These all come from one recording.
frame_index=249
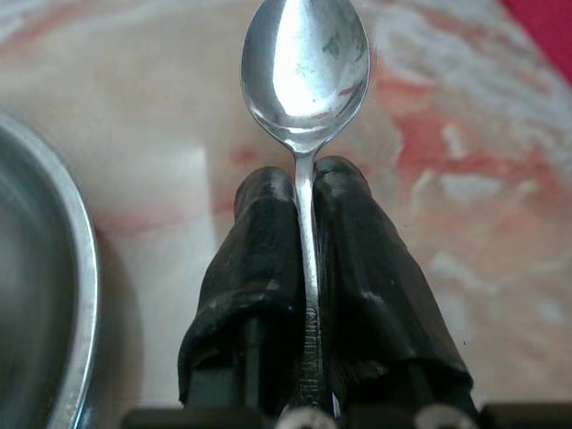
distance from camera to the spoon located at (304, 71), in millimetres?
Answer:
114mm
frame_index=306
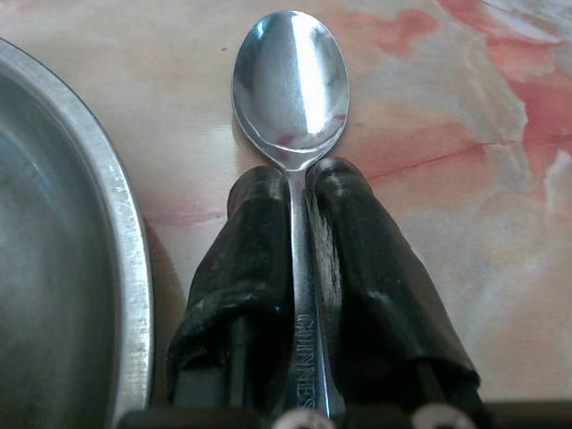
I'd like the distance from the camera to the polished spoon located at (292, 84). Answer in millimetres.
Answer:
129mm
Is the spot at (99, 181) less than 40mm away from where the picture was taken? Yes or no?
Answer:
no
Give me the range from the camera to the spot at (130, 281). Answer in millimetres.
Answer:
65mm
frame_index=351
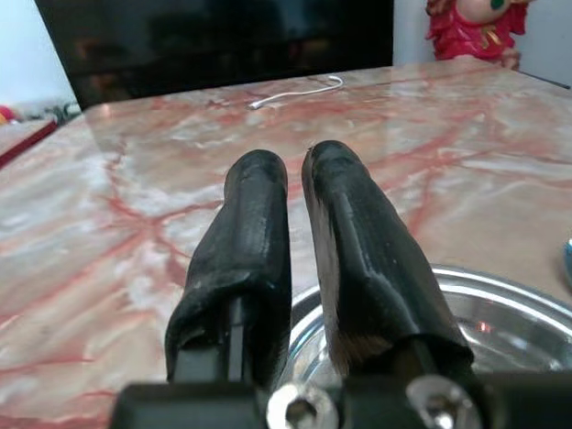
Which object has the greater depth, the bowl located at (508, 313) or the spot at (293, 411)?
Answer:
the bowl located at (508, 313)
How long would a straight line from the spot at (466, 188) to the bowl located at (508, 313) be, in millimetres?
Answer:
202mm
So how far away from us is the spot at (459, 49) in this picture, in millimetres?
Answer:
1155mm
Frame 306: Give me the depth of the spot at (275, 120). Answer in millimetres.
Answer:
125mm
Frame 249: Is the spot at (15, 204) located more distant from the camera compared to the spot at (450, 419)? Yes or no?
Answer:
yes
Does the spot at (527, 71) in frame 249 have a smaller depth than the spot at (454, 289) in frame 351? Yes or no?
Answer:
no
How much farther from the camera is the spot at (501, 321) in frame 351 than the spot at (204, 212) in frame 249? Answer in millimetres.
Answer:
31mm
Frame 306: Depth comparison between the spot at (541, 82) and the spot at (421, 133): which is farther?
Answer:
the spot at (541, 82)
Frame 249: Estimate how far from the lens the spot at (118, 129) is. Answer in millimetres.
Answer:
170mm
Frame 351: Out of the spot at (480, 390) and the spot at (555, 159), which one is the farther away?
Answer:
the spot at (555, 159)
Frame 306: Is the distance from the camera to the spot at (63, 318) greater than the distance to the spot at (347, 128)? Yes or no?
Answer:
no
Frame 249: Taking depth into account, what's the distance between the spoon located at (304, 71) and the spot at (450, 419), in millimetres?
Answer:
97mm
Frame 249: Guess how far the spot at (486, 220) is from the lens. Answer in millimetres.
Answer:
171mm
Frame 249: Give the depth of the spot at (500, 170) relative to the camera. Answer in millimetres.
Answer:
189mm
